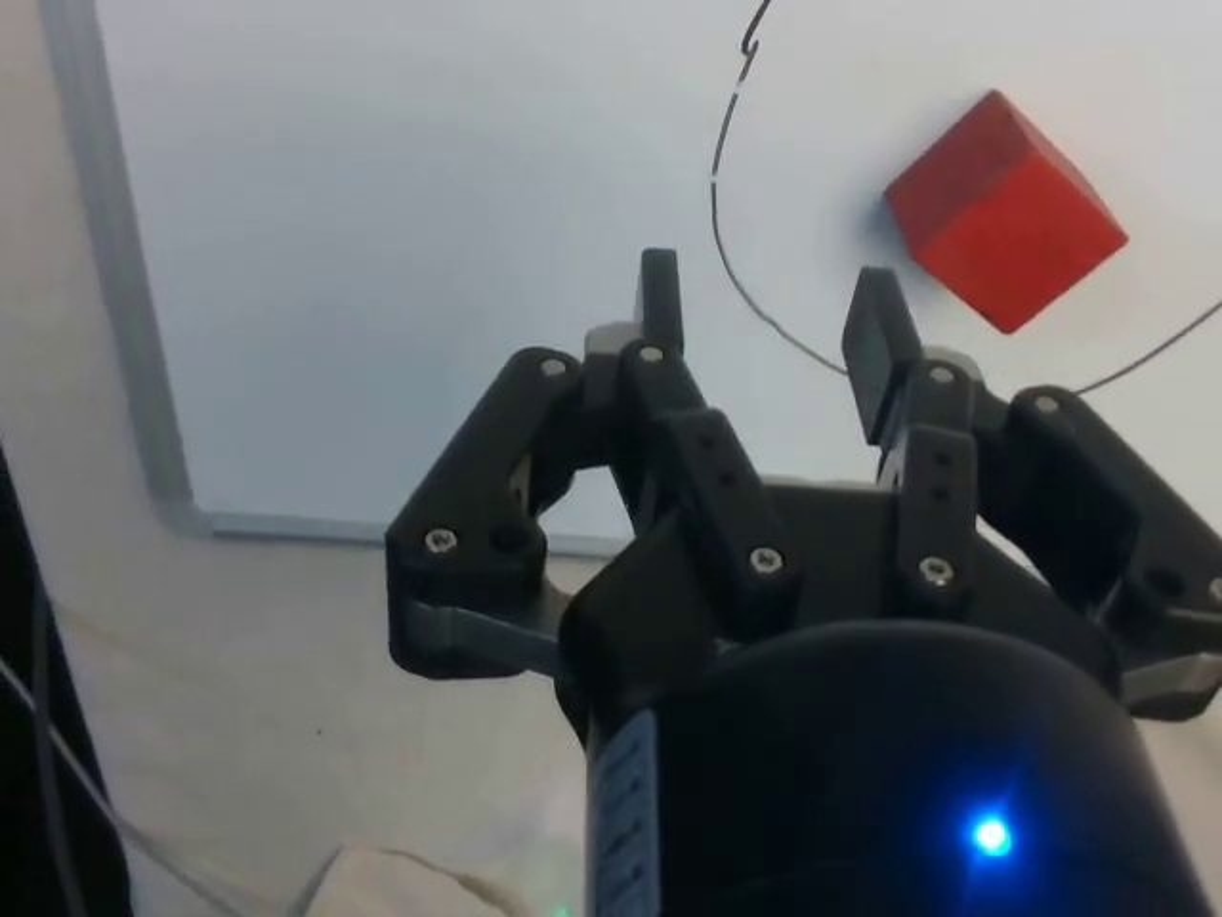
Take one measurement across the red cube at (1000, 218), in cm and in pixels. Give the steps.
Actual size ≈ 6.8 cm
Endpoints: (932, 145), (1066, 289)
Size in the image = sqrt((1066 - 932)^2 + (289 - 145)^2) = 197 px
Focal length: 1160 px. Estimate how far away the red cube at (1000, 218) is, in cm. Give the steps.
Depth = focal length * actual size / size in the image = 1160 * 6.8 / 197 = 40.0 cm
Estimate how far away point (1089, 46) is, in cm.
38.7
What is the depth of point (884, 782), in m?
0.11
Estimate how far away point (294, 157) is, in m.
0.42
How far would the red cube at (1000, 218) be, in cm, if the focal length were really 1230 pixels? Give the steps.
Depth = focal length * actual size / size in the image = 1230 * 6.8 / 197 = 42.5 cm
